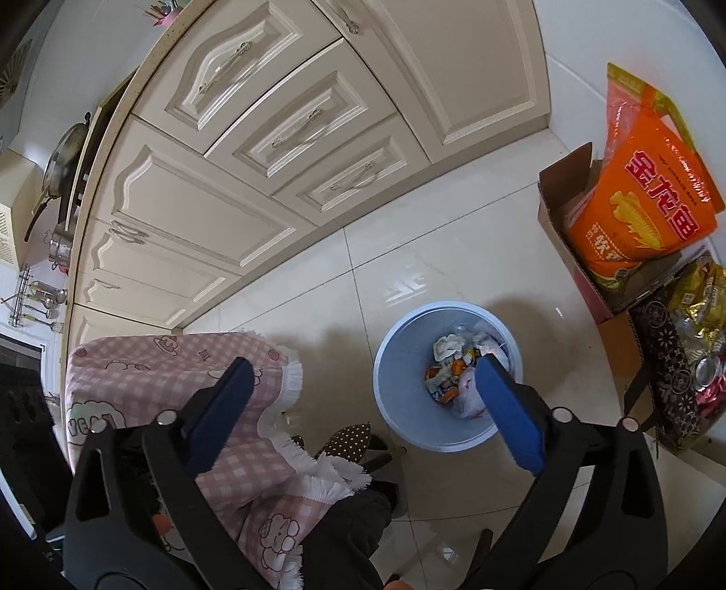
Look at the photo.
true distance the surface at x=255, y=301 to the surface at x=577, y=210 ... 114.2 cm
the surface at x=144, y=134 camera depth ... 40.6 cm
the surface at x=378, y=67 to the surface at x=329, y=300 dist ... 68.9 cm
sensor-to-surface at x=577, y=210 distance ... 47.1 cm
